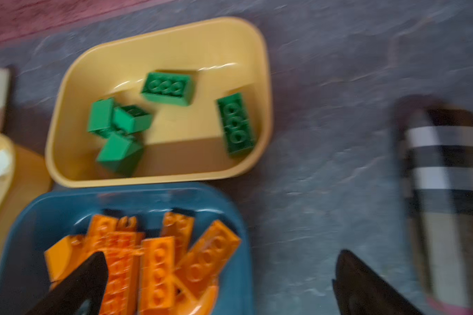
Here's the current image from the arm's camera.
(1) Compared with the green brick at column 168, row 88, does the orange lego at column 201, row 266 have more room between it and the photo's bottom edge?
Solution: no
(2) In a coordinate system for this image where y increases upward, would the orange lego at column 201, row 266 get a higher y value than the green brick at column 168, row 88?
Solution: no
